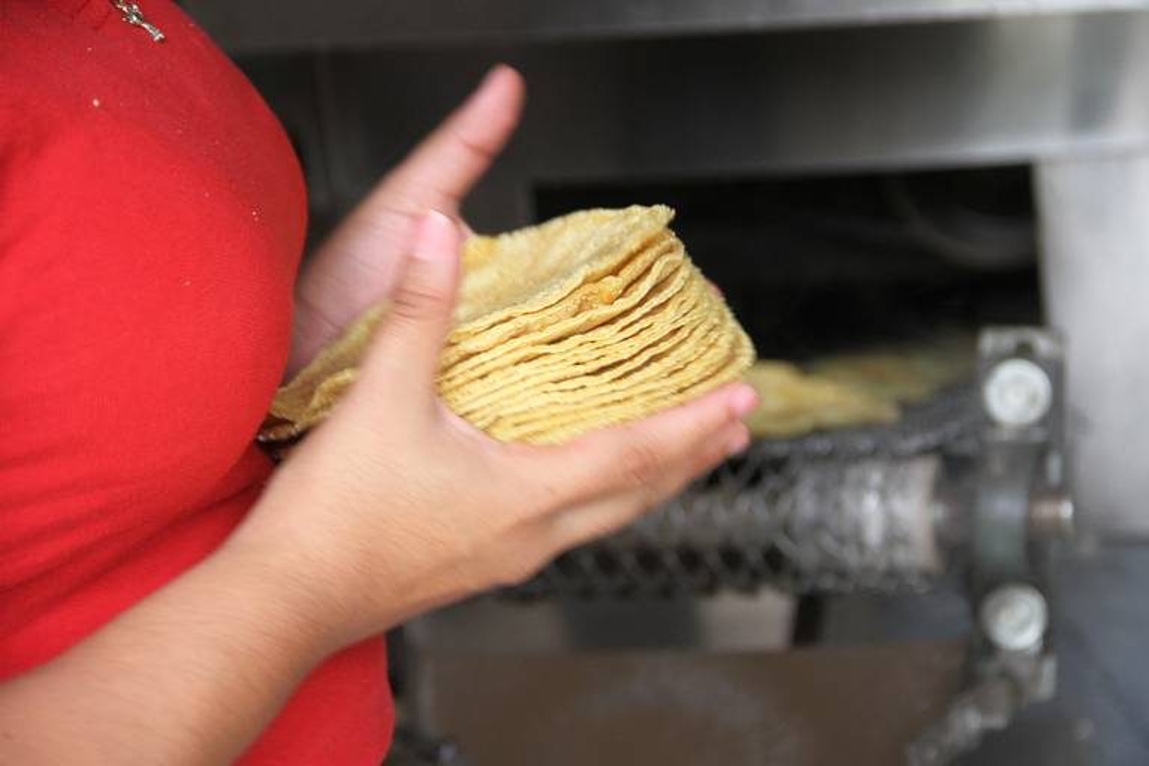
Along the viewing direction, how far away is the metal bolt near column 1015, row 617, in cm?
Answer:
96.4 centimetres
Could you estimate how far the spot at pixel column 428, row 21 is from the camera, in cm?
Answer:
100.0 centimetres
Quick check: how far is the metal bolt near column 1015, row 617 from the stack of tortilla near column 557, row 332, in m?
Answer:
0.390 metres
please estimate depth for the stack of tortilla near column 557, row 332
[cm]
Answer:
64.5 centimetres
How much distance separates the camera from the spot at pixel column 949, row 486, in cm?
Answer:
97.7 centimetres
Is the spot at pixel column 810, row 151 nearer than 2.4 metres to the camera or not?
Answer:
yes
